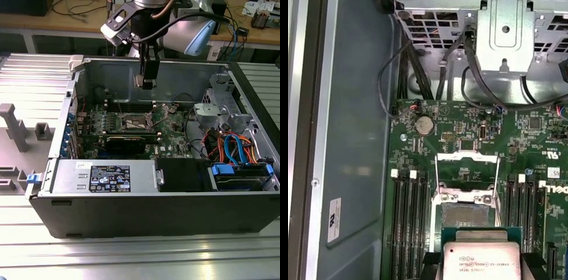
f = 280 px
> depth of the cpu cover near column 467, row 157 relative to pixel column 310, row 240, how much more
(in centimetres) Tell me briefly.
Something like 13.5 cm.
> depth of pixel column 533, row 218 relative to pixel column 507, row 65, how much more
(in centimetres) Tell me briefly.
Something like 6.2 cm.
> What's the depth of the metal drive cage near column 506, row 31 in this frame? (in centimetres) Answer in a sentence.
It's about 22.8 cm away.
